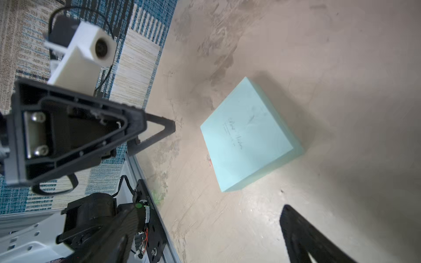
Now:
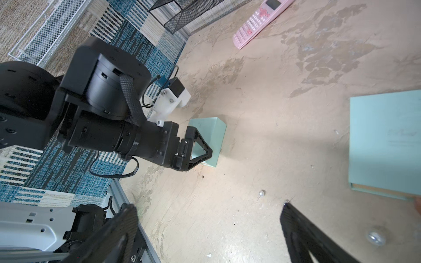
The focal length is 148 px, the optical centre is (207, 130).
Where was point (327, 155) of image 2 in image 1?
out of view
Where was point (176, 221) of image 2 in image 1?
[200, 231]
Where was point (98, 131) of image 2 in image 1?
moved
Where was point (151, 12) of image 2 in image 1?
out of view
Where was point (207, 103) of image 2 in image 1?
[241, 46]
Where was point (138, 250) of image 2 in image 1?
[159, 244]
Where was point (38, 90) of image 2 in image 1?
moved
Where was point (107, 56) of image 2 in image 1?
moved
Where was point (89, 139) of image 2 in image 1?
moved
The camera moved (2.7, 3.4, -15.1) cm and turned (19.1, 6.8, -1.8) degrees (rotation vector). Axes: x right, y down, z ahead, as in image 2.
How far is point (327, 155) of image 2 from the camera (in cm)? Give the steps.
Same point in image 1: out of view, so can't triangulate
Depth by eye: about 19.5 cm
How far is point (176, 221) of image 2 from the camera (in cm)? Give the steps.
Same point in image 1: (200, 231)
Lens distortion: small, but non-square pixels can throw off triangulation
Depth by eye: about 32.3 cm
